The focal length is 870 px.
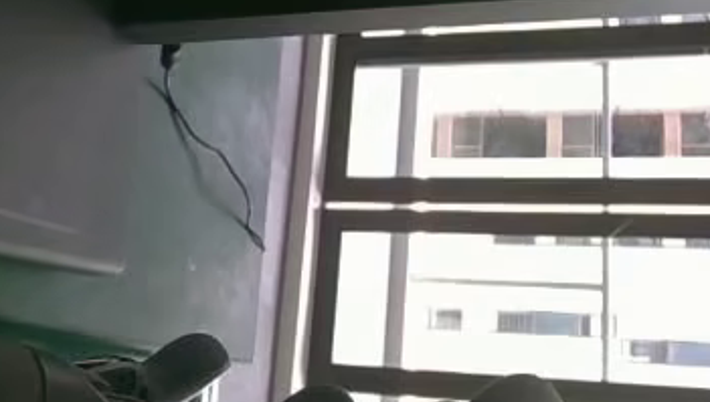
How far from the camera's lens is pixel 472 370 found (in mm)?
2890

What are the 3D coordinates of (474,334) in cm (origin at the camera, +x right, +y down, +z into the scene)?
(39.3, 44.3, 292.3)

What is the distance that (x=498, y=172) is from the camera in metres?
3.03

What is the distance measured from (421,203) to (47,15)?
8.600 ft

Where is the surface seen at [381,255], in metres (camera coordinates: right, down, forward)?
(0.088, 0.190, 3.067)

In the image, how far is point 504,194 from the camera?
9.841ft

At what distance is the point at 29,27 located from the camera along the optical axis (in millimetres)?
437

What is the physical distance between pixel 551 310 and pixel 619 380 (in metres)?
0.30

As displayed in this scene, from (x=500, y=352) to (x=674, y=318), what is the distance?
54.9cm

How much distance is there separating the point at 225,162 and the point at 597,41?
251.5 cm

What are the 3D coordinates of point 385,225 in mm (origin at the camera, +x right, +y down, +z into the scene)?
(102, 83, 3062)

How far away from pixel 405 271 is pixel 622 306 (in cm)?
72.1

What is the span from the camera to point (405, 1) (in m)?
0.48

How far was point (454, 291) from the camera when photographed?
9.775ft

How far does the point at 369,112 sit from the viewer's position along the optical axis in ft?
10.54

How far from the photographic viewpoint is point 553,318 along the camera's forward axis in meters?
2.86

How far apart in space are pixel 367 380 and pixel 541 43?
1.32 meters

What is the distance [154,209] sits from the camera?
62.6 cm
